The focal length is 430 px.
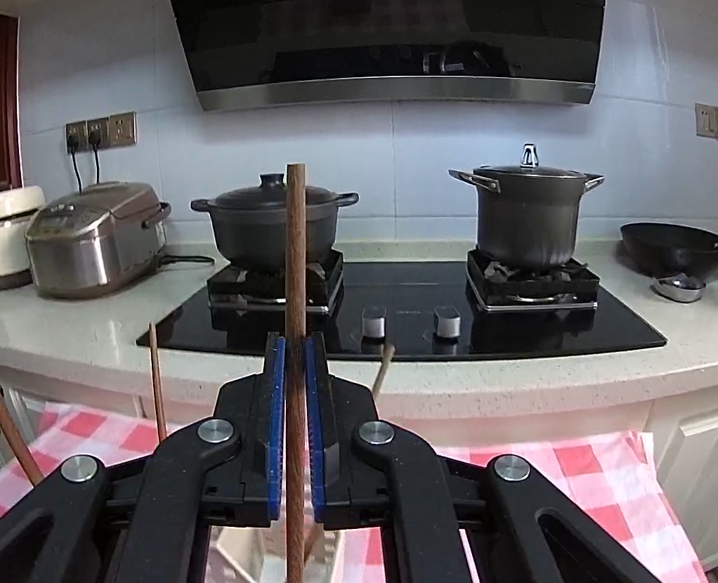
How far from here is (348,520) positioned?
2.93 inches

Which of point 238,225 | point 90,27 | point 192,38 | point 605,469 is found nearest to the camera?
point 605,469

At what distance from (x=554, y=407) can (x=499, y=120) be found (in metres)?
0.719

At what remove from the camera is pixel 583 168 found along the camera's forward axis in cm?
96.6

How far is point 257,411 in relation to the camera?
8.8cm

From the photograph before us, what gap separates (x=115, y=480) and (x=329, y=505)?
4.1 centimetres

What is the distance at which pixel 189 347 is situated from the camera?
1.925ft

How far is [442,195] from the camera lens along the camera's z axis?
1016 mm

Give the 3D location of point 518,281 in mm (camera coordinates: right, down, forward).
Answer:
(265, -11, 685)

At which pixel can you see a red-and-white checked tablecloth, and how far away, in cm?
(595,492), 41.4 cm

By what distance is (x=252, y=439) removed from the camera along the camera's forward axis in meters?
0.081

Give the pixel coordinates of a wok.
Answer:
(678,245)

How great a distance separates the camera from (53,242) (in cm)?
69.7

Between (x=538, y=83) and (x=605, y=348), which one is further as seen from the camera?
(x=538, y=83)

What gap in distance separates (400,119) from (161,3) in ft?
2.344

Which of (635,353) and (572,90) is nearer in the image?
(635,353)

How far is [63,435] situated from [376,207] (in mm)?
825

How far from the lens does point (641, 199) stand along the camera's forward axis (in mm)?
975

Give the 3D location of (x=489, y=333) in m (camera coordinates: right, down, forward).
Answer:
(0.193, 0.065, 0.622)
